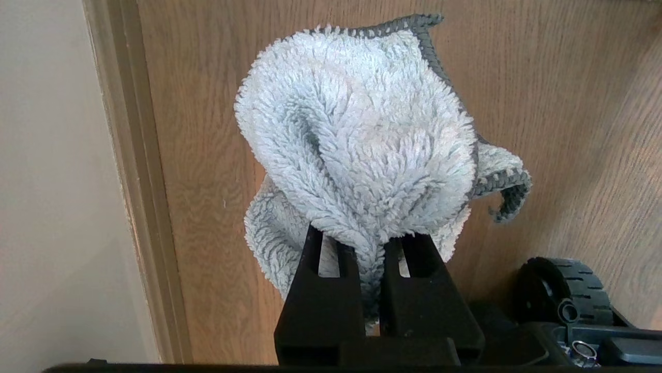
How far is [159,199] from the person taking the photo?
49.2 centimetres

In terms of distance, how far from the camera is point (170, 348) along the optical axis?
582 millimetres

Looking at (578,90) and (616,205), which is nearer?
(578,90)

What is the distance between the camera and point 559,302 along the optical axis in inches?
17.50

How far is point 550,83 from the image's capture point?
1.440ft

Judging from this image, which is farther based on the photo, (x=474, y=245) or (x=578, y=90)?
(x=474, y=245)

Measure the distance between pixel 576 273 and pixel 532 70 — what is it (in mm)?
278

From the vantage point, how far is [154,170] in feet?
1.544

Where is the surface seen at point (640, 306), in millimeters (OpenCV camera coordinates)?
(540, 197, 582)

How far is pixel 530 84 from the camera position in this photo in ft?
1.444

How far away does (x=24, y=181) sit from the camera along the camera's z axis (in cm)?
29.1

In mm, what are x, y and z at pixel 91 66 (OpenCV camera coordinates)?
(-252, -133, 357)

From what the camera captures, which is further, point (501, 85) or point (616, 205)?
point (616, 205)

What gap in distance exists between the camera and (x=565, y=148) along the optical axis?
0.475m

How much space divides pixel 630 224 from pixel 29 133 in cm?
76.7

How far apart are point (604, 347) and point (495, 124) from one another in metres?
0.287

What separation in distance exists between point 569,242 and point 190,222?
603 millimetres

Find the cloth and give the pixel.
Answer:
(357, 150)
